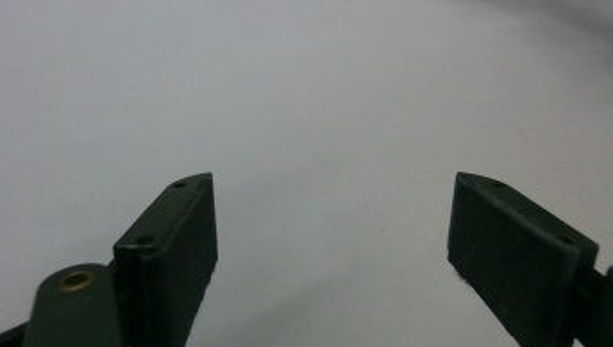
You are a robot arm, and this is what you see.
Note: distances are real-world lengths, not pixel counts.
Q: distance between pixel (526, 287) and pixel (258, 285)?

approx. 9.6cm

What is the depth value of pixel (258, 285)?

approx. 14.7cm

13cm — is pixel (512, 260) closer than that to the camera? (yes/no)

yes

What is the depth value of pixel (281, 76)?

approx. 23.4cm

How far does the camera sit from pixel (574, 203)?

approx. 19.8cm

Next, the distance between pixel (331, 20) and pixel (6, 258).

approx. 24.2cm

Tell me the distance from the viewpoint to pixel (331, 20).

approx. 28.6cm

